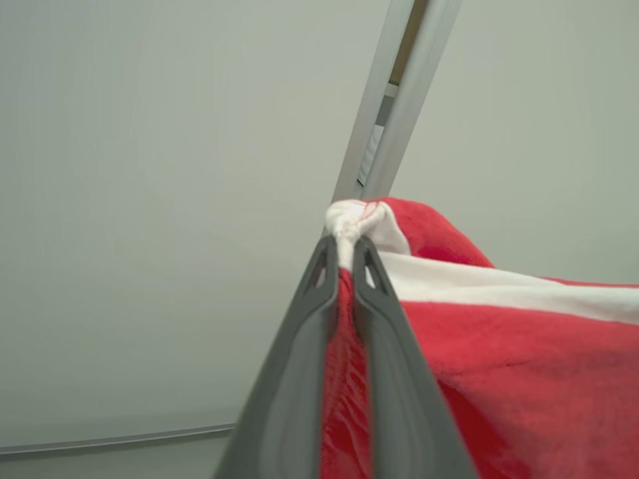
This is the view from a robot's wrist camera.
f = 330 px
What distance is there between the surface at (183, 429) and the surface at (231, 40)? My estimate is 66.9 cm.
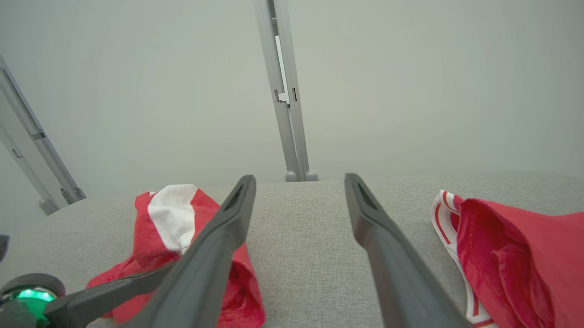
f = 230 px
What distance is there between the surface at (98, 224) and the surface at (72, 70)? My estimate is 67.8 cm.
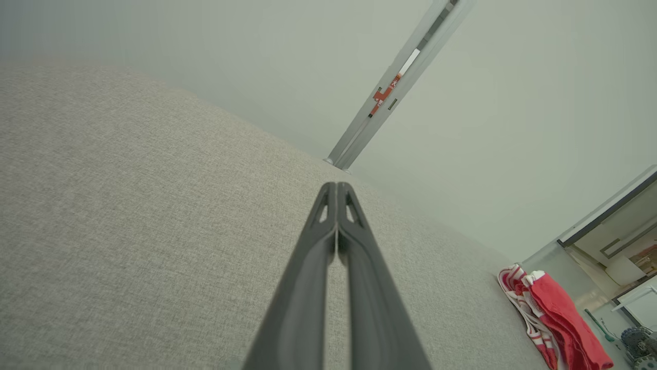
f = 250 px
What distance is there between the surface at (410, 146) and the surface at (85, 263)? My estimate is 76.5 cm.
